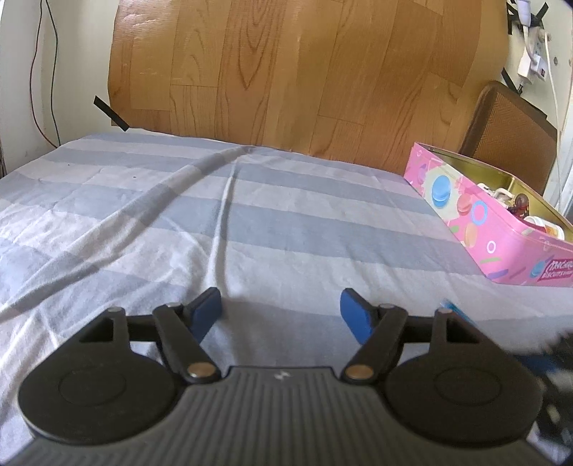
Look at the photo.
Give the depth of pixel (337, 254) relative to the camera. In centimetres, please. Roughly 21.2 centimetres
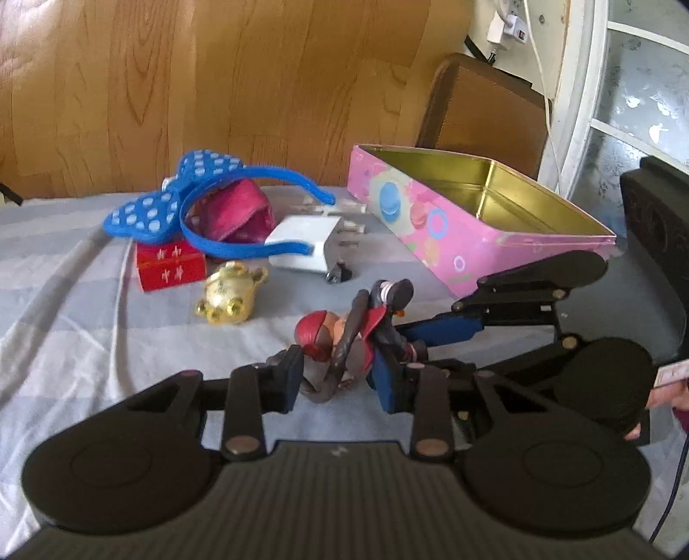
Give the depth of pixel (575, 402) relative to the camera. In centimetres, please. Roughly 8.5 centimetres
